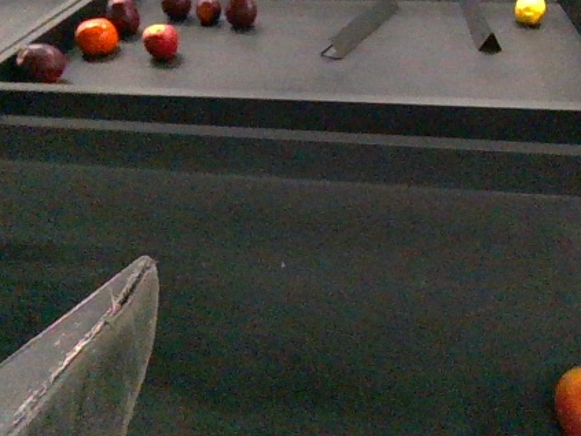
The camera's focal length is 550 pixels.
Input: From where this photo was taken, how far away is the orange fruit at (98,39)? A rough figure will do.
Output: 1111 millimetres, roughly.
Input: From where this photo was taken, how far away is the red apple at (160,41)? A rough figure will do.
Output: 1080 millimetres, roughly.
Input: From where this photo was taken, how far away is the yellow fruit at (529,7)? A rough figure will do.
Output: 1205 millimetres, roughly.
Input: How much is the width of the orange fruit at (98,39)? A rough figure will do.
Output: Maybe 81 millimetres.
Input: What's the red apple at (160,41)'s width? A rough figure will do.
Output: Around 69 millimetres, I'd say.
